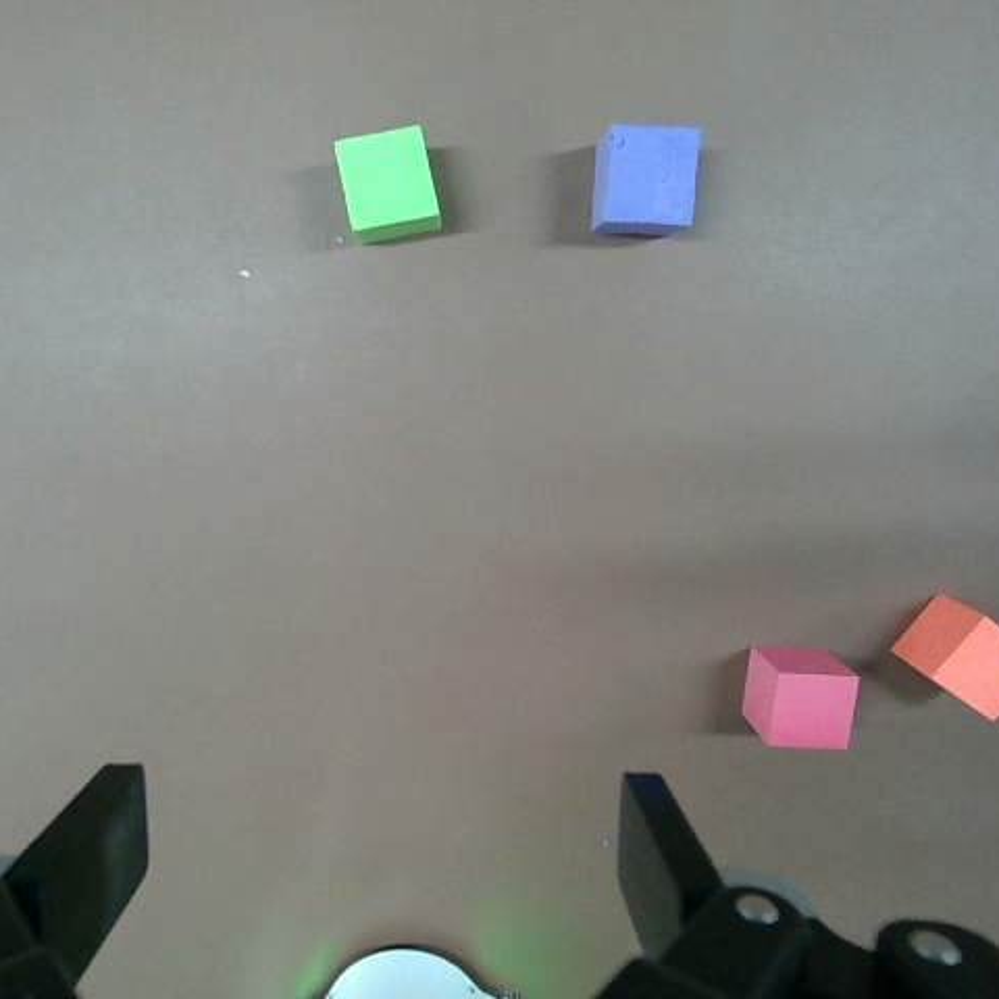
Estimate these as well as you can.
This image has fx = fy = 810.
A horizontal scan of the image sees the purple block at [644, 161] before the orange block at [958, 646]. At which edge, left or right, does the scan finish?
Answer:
right
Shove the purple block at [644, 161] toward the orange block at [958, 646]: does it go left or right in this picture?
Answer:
right
